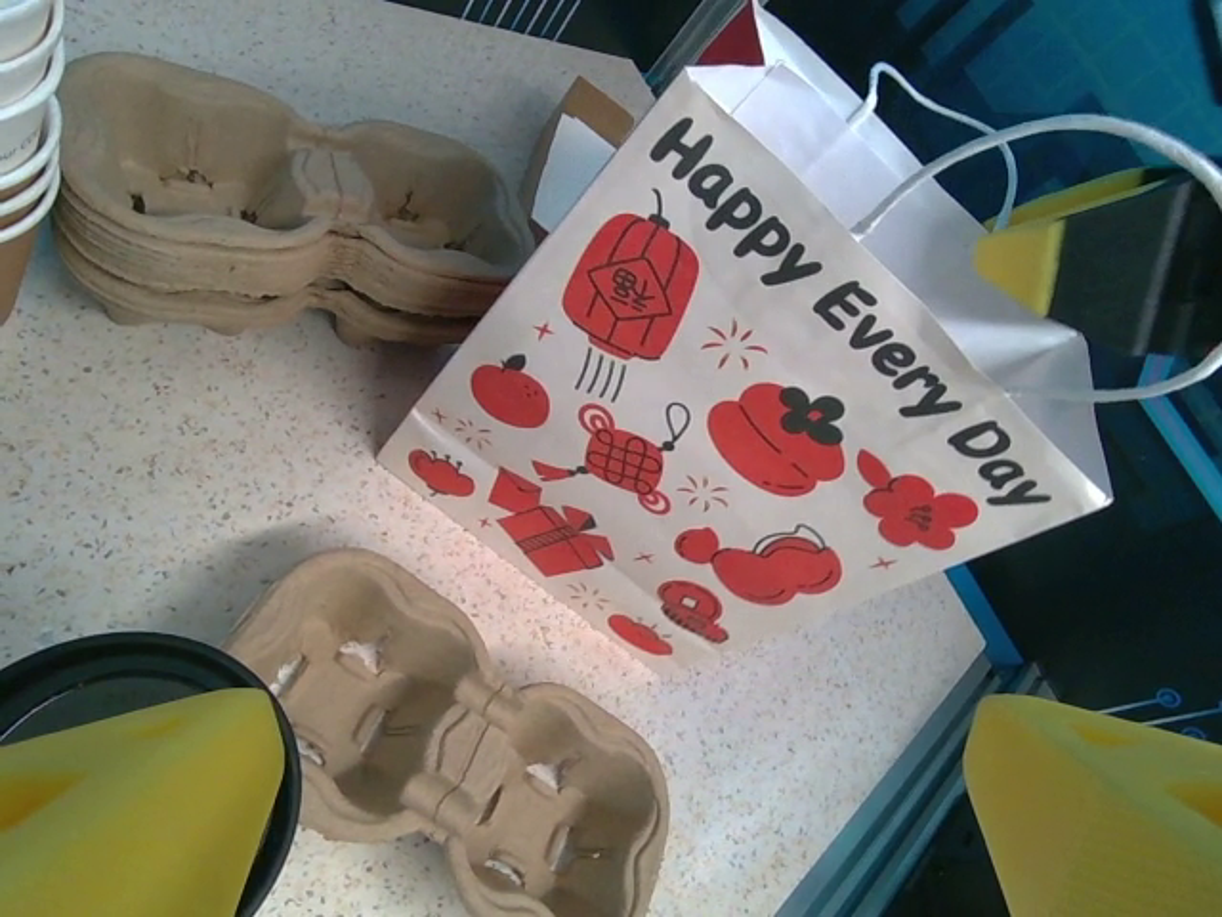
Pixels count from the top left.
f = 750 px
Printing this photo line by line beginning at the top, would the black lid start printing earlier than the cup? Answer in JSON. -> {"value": "no"}
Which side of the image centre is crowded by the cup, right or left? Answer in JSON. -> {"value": "left"}
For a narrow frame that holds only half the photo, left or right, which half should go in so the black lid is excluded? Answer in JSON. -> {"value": "right"}
